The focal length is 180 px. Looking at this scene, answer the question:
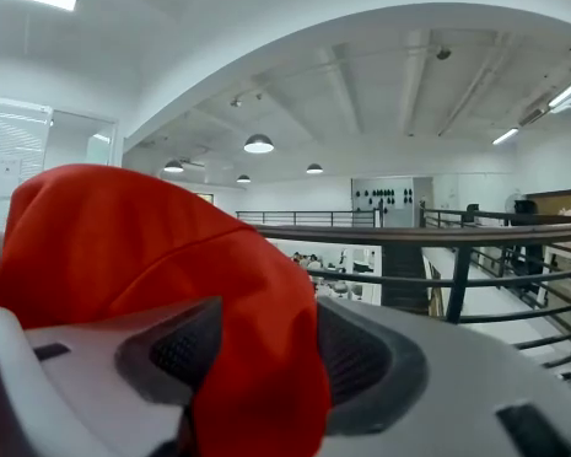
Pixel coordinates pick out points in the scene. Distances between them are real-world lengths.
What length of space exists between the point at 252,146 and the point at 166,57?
1.93 metres

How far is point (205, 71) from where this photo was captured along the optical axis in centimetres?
113.0

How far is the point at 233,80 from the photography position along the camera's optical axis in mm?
1196

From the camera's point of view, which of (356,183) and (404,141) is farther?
(356,183)

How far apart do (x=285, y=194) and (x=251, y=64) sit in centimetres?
623.6

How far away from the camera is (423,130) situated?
16.071 feet

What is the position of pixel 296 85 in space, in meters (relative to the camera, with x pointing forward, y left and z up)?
(3.345, -0.313, 3.091)

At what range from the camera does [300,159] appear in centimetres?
675.6

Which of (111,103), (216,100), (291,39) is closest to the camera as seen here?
(291,39)

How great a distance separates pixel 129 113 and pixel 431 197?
906.9 cm

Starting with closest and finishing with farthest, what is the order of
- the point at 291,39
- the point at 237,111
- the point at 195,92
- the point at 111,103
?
the point at 291,39
the point at 195,92
the point at 111,103
the point at 237,111

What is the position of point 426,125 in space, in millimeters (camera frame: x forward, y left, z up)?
(4571, -4510, 3020)

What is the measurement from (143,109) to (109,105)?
0.65 m

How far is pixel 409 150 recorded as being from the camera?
5434mm

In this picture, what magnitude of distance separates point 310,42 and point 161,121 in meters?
1.84

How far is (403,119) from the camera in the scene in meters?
4.38

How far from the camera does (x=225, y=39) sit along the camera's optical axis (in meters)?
1.03

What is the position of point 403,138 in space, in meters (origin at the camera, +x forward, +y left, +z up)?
(5.291, -4.031, 2.889)

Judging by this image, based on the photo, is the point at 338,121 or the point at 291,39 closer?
the point at 291,39

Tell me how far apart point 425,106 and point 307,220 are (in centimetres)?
537.9

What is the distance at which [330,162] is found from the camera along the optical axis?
652.5 centimetres

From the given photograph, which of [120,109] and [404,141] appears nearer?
[120,109]

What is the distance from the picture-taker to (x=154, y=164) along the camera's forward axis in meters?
4.76
